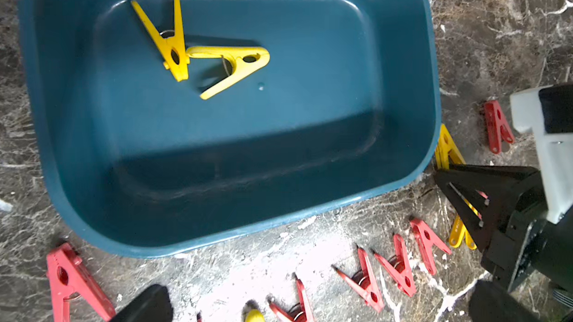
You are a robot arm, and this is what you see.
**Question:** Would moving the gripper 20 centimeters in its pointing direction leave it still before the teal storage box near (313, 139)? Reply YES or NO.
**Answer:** NO

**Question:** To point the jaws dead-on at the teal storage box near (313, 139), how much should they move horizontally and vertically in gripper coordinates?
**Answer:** left 0.3 centimeters; down 4.4 centimeters

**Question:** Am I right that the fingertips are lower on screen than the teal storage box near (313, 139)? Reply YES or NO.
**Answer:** YES

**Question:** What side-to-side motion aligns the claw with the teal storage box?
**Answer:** left 0.3 centimeters

